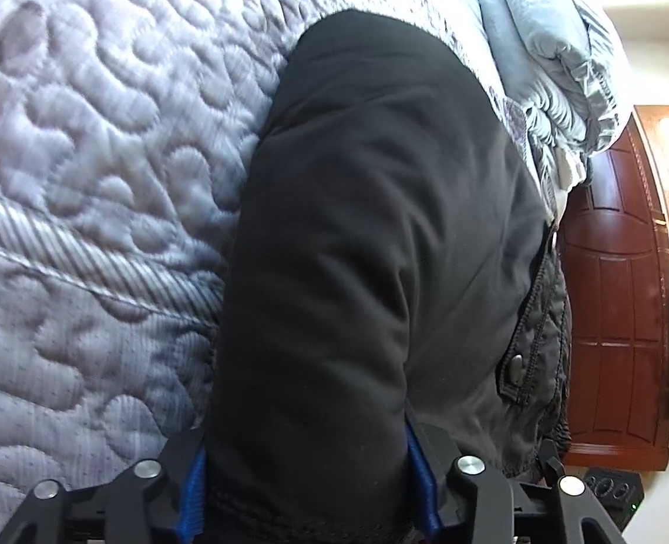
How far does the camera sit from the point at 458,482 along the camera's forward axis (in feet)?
0.223

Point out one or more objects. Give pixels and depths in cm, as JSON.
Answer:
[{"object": "black pants", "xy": [379, 257], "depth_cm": 9.8}, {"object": "bed", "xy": [13, 198], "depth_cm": 7.4}]

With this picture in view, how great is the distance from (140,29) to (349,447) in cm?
16.1

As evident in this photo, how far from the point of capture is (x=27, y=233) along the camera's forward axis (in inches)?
3.06

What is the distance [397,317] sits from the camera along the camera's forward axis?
0.323ft

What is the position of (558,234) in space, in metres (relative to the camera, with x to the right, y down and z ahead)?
(0.931, -0.174, 1.286)

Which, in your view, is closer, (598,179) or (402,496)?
(402,496)

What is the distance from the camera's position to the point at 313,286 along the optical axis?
94mm

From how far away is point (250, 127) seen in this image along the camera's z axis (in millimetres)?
150

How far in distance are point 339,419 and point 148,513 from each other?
1.96 inches

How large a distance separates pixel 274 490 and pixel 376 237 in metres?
0.073

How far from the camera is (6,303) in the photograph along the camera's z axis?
0.071 metres

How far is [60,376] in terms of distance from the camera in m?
0.084

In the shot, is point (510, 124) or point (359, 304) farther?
point (510, 124)

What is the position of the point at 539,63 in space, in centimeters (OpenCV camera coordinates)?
(62.0, -63.4, 81.7)

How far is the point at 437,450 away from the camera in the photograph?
3.25 inches

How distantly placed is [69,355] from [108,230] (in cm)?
4.3

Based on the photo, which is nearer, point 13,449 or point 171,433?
point 13,449
